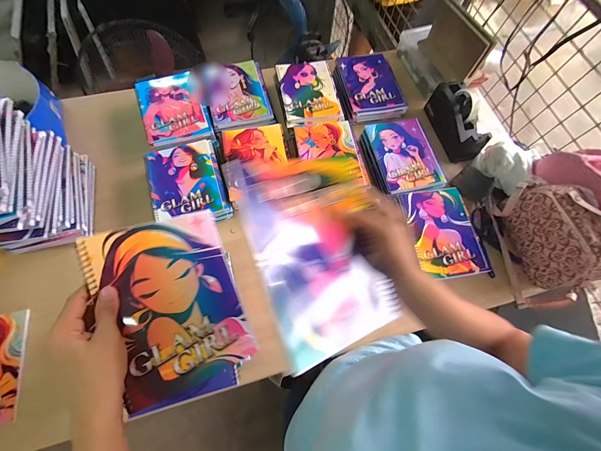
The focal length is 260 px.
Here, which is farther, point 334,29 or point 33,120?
point 334,29

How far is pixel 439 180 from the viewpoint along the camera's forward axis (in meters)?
0.656

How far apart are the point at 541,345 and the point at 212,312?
0.352 metres

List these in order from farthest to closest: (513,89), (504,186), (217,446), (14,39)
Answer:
(14,39) → (217,446) → (513,89) → (504,186)

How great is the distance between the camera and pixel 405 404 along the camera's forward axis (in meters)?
0.216

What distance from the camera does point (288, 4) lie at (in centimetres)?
98.2

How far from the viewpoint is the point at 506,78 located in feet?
2.579

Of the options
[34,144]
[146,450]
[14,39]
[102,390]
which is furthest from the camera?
[14,39]

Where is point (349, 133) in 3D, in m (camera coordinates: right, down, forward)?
(0.132, -0.247, 0.699)

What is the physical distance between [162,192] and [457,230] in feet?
2.261

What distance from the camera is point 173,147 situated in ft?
2.150

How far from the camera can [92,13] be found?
1788 millimetres

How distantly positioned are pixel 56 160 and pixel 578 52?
1197 mm

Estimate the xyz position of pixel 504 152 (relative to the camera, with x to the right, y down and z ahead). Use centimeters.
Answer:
(54.0, -19.4, 69.1)

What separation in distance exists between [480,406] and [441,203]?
519 millimetres

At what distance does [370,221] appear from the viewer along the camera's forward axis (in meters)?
0.291

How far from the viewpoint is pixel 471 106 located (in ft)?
2.259

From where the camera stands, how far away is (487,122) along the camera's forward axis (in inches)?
33.40

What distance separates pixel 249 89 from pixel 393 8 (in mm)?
904

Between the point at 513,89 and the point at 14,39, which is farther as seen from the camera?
the point at 14,39

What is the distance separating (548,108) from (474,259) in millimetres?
520

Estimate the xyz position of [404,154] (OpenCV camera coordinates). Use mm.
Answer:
(270, -184, 677)

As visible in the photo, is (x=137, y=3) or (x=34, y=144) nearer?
(x=34, y=144)
